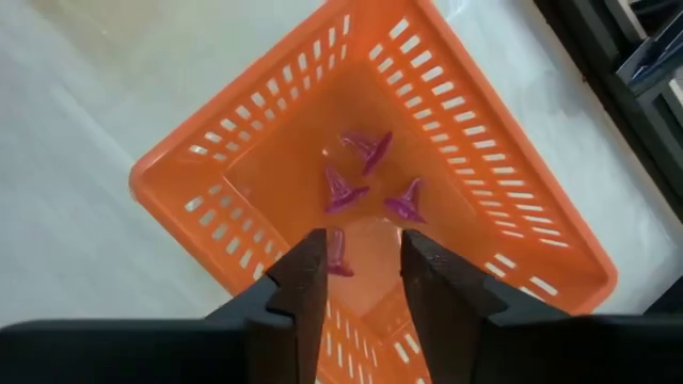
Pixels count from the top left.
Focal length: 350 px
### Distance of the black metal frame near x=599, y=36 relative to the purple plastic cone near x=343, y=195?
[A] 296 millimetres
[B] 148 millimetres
B

